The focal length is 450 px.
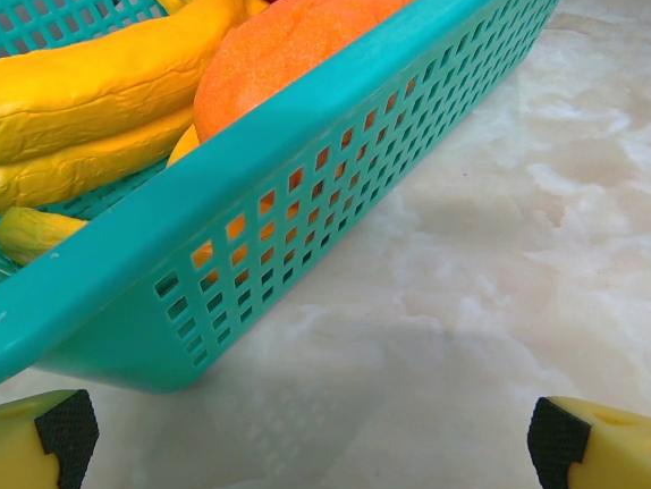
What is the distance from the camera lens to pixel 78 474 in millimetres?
87

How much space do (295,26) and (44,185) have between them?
0.356 feet

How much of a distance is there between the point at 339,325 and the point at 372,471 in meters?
0.05

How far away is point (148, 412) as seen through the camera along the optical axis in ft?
0.51

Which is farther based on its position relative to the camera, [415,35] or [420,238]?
[420,238]

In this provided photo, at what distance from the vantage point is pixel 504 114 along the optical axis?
250 millimetres

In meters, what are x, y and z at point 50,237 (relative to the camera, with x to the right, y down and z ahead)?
(-0.097, -0.002, 0.152)

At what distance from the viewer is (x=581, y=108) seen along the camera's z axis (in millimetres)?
249

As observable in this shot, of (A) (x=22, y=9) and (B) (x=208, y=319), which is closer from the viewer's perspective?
(B) (x=208, y=319)

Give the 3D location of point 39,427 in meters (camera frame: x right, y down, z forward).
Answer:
(-0.050, 0.032, 0.075)

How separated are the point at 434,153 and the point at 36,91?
17.6cm

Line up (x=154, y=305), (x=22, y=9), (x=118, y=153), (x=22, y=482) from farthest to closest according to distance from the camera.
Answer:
(x=22, y=9) → (x=118, y=153) → (x=154, y=305) → (x=22, y=482)

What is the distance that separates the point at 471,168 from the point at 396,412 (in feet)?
0.42

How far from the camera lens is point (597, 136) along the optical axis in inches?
9.17

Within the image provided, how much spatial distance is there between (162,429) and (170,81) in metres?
0.13

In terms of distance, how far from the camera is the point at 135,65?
0.538ft

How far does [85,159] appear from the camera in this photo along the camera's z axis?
0.17 m

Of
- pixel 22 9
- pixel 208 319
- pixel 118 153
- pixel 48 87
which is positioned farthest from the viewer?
pixel 22 9

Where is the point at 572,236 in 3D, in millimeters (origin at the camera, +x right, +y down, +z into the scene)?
(105, -3, 192)

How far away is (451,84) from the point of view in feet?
0.54

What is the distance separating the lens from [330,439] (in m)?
0.14

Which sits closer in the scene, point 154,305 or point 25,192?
point 154,305

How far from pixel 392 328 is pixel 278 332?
4.4 cm
